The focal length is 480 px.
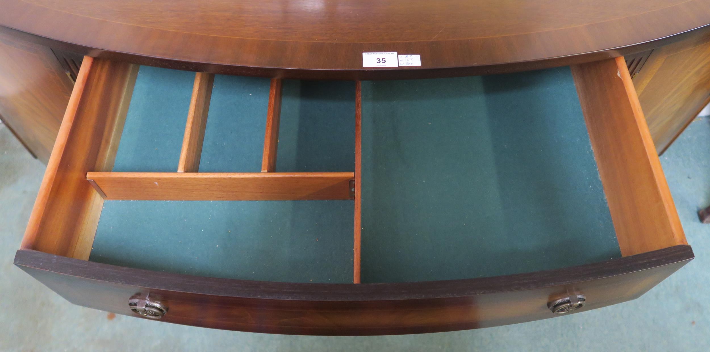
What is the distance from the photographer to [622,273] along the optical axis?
31.6 inches

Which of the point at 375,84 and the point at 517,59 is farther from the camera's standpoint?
the point at 375,84

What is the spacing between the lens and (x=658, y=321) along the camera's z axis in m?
1.34

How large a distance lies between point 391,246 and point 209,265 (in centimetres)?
40

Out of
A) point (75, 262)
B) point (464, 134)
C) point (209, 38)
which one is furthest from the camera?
point (464, 134)

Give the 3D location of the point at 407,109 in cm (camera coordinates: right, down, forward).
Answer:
(14, -17, 124)

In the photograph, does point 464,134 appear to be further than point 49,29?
Yes

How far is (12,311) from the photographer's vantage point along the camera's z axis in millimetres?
1355

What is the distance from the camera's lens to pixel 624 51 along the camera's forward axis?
37.9 inches

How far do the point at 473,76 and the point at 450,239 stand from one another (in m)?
0.40

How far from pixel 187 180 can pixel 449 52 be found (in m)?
0.62

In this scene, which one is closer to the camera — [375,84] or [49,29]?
[49,29]

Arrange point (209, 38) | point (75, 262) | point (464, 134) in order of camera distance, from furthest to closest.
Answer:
point (464, 134) → point (209, 38) → point (75, 262)

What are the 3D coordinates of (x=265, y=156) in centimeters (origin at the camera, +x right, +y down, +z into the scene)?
(-20, -4, 105)

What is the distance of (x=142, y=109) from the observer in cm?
123

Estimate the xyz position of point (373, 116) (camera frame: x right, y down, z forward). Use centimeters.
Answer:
(5, -15, 123)

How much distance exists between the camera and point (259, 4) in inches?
39.8

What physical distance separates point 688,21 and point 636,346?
86 cm

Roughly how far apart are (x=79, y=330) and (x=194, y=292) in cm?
79

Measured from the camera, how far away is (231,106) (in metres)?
1.23

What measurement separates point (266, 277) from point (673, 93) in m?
1.13

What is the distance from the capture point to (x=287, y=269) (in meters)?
1.05

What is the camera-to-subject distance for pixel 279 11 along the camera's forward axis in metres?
1.00
